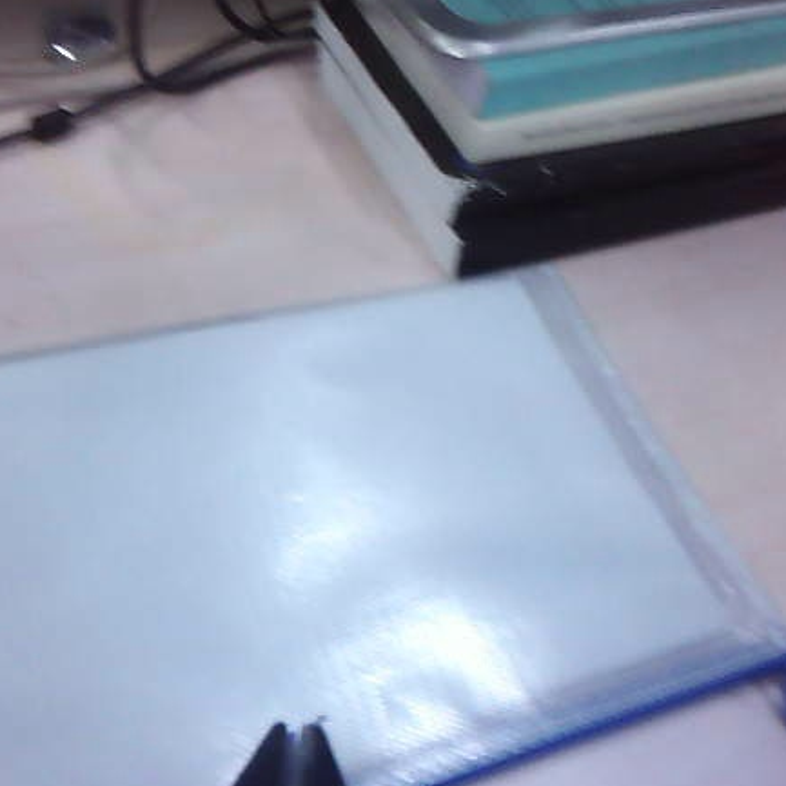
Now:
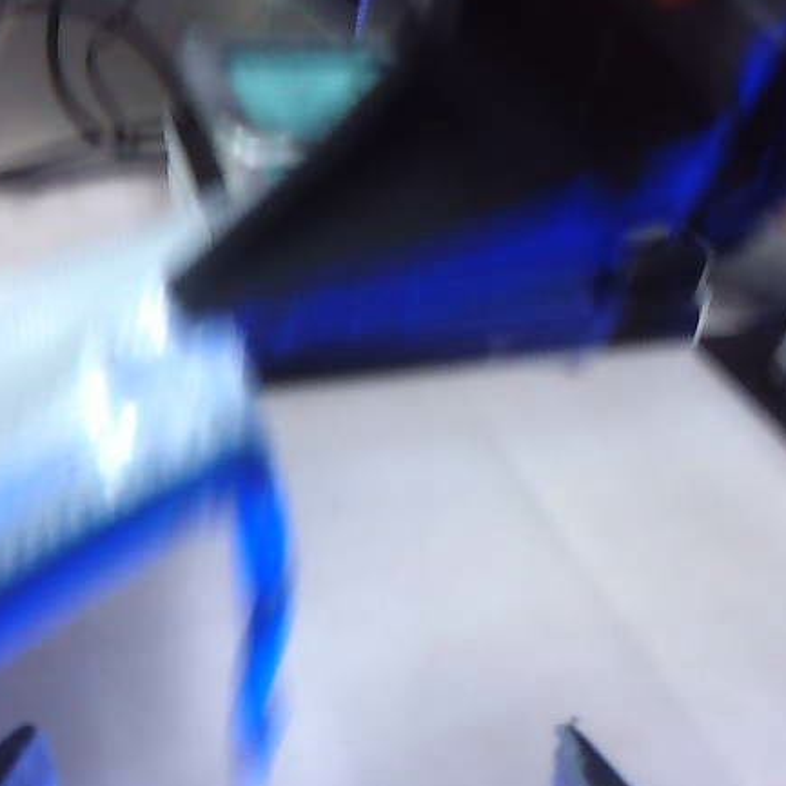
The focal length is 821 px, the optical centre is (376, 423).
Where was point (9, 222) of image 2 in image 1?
[180, 120]
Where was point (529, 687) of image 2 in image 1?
[770, 531]
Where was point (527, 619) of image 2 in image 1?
[755, 473]
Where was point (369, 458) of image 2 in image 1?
[582, 336]
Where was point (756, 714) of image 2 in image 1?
out of view
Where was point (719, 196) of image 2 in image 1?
out of view
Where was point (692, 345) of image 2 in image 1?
out of view
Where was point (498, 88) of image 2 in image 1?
out of view
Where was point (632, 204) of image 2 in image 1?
moved
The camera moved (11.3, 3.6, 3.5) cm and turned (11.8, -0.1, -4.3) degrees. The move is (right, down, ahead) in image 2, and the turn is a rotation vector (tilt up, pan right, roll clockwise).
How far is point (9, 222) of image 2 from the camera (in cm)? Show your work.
In image 1: (180, 120)
Lens distortion: small
Corrected for the turn = (180, 120) rotated by (-11.8, 0.1, 4.3) degrees = (208, 288)
Parallax in x = 208 - 9 = 199 px
Pixels from centre = 208 - 376 = -168 px
Depth = (focal length * move right - pixels from centre * move ahead) / parallax = (821 * 11.3 - (-168) * 3.5) / 199 = (9277.3 - (-588)) / 199 = 9865.3 / 199 = 49.6 cm
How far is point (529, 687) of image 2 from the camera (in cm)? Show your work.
In image 1: (770, 531)
Lens distortion: small
Corrected for the turn = (770, 531) rotated by (-11.8, 0.1, 4.3) degrees = (777, 742)
Parallax in x = 777 - 529 = 248 px
Pixels from centre = 777 - 376 = 401 px
Depth = (focal length * move right - pixels from centre * move ahead) / parallax = (821 * 11.3 - 401 * 3.5) / 248 = (9277.3 - 1403.5) / 248 = 7873.8 / 248 = 31.7 cm
